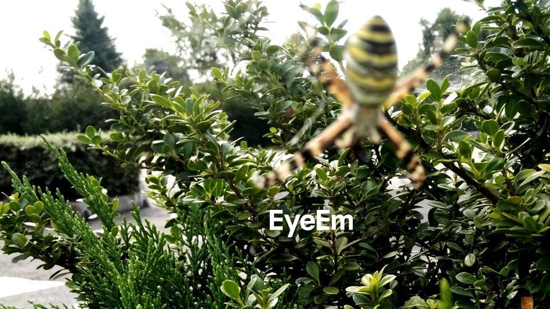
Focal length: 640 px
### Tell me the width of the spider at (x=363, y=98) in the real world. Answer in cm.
~2.6 cm

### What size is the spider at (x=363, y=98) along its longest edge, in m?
~0.038 m

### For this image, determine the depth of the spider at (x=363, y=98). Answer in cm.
~9.3 cm

